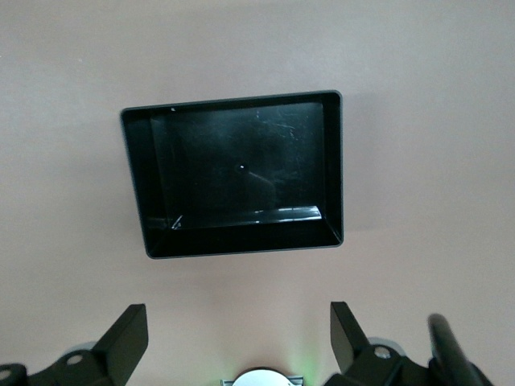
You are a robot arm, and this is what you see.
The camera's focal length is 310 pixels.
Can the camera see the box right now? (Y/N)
Y
